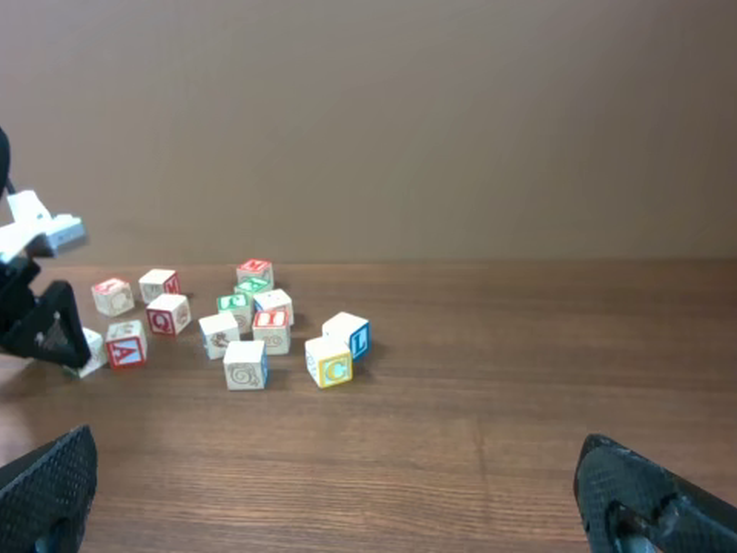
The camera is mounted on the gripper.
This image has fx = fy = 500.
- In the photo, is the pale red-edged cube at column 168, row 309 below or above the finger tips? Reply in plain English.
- The pale red-edged cube at column 168, row 309 appears above the finger tips in the photo.
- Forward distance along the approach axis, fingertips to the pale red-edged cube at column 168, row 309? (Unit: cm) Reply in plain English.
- The approach-axis offset between the TCP and the pale red-edged cube at column 168, row 309 is 35.6 centimeters.
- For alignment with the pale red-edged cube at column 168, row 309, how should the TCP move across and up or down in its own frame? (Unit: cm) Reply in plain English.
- Aligning the claw with the pale red-edged cube at column 168, row 309 in the end effector's frame takes 16.7 centimeters to the left and 16.1 centimeters down.
